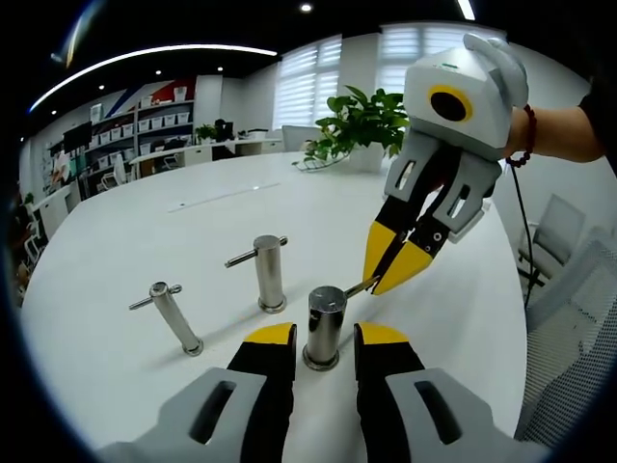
From where the picture was taken, the point at [291, 86] is about 3.26 meters away.
Going straight from the point at [204, 110] to the point at [186, 84] covers 0.95 meters.
For the point at [280, 151] versus the point at [414, 138], the deeper object is the point at [280, 151].
Measured point to point, the point at [291, 86] and the point at [280, 151] are 1.64 meters apart.
The camera depth at the point at [304, 196] is 0.44 meters.
Relative to the camera, the point at [204, 110] sits at a depth of 3.73 meters.
In the real scene, the point at [414, 138] and the point at [246, 87] are separated by 6.12 meters, point to point.
The camera is separated from the point at [246, 87] by 4.26 meters.
